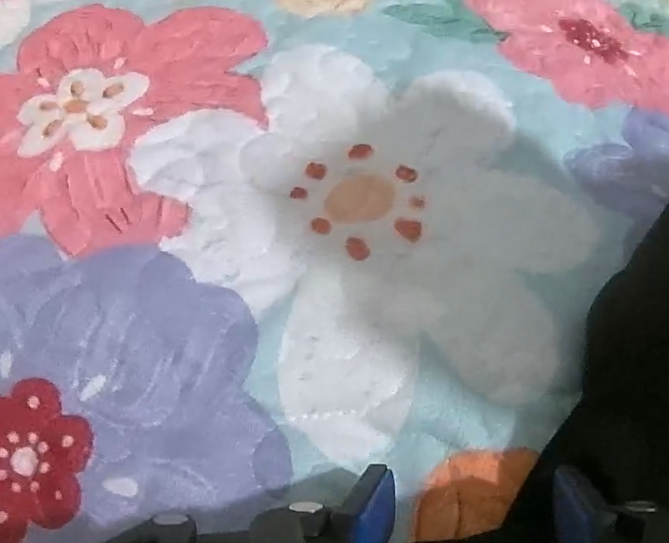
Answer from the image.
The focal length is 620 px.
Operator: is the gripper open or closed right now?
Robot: it's open
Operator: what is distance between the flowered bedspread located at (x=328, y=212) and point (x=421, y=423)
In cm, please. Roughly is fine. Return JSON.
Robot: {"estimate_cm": 8}
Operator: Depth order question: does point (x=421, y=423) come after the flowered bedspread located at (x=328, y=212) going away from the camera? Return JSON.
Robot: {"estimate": false}
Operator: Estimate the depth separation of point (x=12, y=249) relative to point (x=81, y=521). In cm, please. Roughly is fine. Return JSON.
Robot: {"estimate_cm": 5}
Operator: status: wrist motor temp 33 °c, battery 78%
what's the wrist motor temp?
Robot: 33 °c
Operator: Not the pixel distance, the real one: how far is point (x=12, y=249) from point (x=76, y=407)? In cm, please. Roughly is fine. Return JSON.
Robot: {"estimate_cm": 6}
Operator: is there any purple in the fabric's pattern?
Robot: yes, there are purple flowers on it.
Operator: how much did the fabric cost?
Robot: can't tell from the photo
